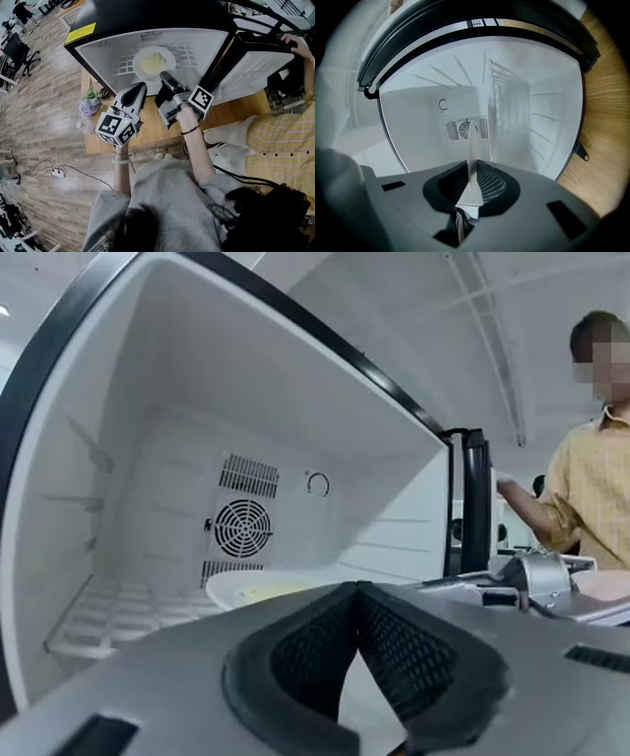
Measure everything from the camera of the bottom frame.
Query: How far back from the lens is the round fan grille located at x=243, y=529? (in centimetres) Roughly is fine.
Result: about 33 centimetres
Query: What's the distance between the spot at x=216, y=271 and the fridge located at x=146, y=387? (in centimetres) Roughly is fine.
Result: about 14 centimetres
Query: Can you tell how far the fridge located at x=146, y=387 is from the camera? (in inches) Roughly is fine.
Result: about 8 inches
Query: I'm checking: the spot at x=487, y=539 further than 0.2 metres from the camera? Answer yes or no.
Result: yes
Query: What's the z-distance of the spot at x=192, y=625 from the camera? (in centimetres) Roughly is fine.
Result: about 8 centimetres
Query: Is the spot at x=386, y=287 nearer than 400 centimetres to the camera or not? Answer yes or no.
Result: yes
